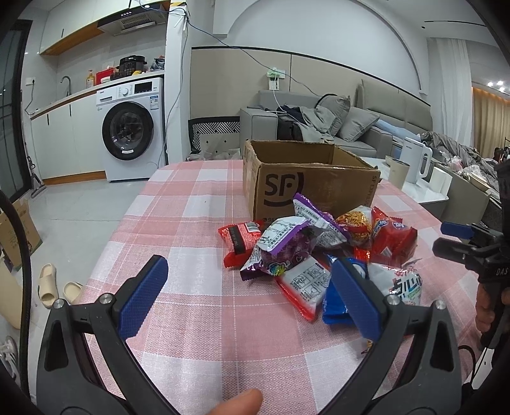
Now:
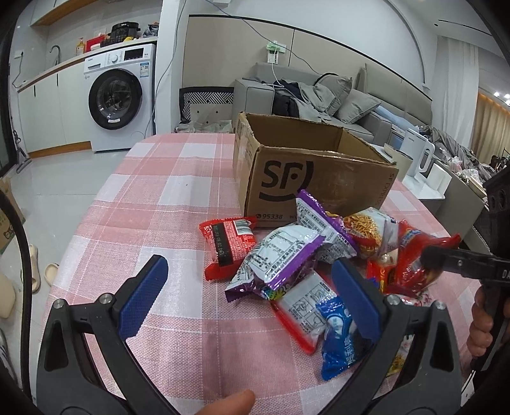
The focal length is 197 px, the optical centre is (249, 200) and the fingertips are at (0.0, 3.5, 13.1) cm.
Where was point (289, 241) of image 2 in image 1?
[284, 224]
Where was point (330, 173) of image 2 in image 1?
[319, 180]
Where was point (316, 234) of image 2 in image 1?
[309, 222]
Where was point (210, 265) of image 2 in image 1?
[228, 254]
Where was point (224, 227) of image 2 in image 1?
[238, 228]
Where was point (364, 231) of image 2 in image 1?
[357, 222]
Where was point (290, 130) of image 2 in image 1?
[288, 151]
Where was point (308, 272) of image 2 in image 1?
[304, 255]
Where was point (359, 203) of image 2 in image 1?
[349, 203]
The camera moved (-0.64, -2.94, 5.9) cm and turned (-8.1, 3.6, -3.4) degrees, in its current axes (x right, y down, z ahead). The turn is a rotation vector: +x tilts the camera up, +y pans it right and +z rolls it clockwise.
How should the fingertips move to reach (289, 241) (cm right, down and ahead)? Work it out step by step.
Same point in image 1: (284, 224)
Lens distortion: small
With the camera's turn undone = (284, 224) rotated by (8.1, -3.6, 3.4) degrees = (270, 198)
Shift in y = 198 - 241 = -43 px
Pixels from centre = 198 - 200 = -2 px
Depth = (focal length * move down - pixels from centre * move ahead) / shift = (197 * (-2.94) - (-2) * 5.9) / (-43) = (-579.18 - (-11.8)) / (-43) = -567.38 / (-43) = 13.2 cm
Right of the camera = (x - centre x) * depth / focal length = (289 - 249) * 13.2 / 197 = 2.7 cm
Down from the camera = (y - centre y) * depth / focal length = (241 - 200) * 13.2 / 197 = 2.7 cm
From the fingertips = (right, down, depth) - fingertips = (2.7, 2.7, 13.2) - (0.0, 3.5, 13.1) = (2.7, -0.8, 0.1) cm
Would the fingertips close on that exact spot? maybe
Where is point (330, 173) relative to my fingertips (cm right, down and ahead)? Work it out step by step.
Same point in image 1: (319, 180)
Lens distortion: too large to triangulate
Estimated depth ~ 19.6 cm
Right of the camera ~ 8.7 cm
Down from the camera ~ -2.9 cm
From the fingertips = (right, down, depth) - fingertips = (8.7, -2.9, 19.6) - (0.0, 3.5, 13.1) = (8.7, -6.4, 6.5) cm
Would the fingertips close on that exact spot? no
